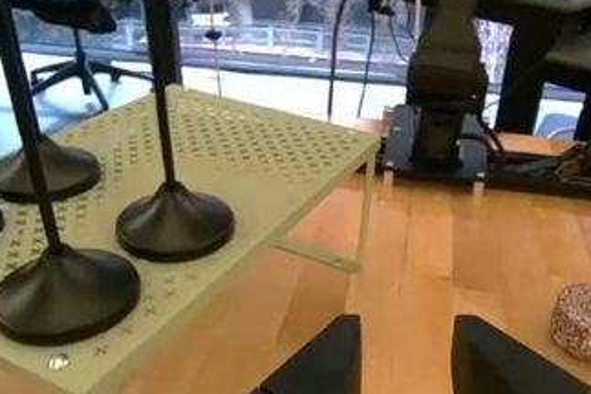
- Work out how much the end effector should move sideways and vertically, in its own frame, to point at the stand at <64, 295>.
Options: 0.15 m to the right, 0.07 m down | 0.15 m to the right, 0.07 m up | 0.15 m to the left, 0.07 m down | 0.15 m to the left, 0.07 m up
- 0.15 m to the left, 0.07 m down
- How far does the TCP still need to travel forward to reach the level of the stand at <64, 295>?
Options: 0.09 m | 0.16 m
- 0.16 m
